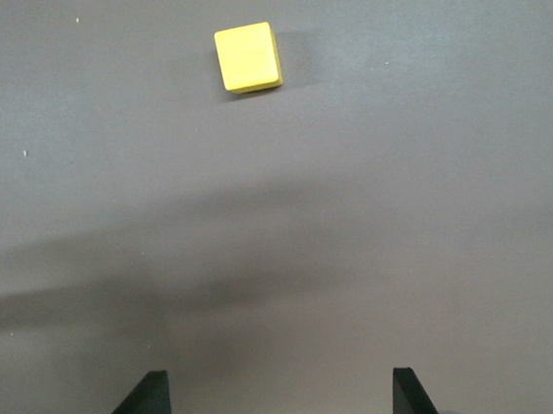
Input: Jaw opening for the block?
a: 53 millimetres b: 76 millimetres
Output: a
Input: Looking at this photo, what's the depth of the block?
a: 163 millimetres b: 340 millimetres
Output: b
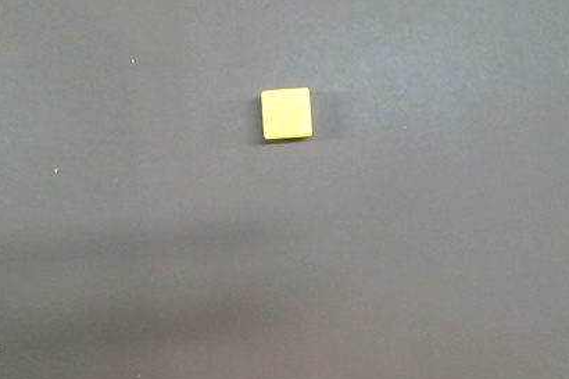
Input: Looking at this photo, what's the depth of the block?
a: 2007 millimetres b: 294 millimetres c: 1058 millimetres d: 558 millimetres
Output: d
